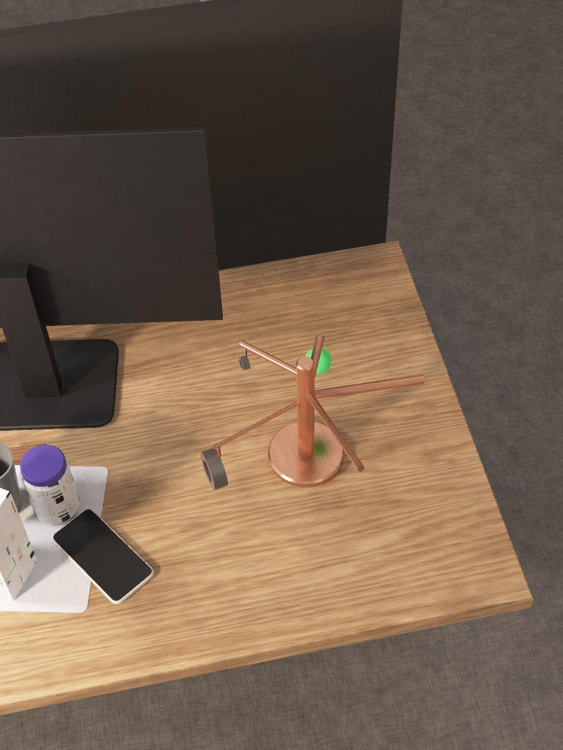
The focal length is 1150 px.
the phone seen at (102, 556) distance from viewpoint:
1.59 metres.
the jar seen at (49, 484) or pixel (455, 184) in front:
The jar seen at (49, 484).
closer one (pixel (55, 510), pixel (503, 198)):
Pixel (55, 510).
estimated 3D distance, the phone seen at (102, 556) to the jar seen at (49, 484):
0.13 metres.
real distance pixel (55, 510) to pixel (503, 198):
2.00 metres.
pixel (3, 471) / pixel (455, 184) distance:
1.98 metres.
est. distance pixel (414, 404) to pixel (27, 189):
0.66 metres.
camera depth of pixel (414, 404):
1.75 metres.
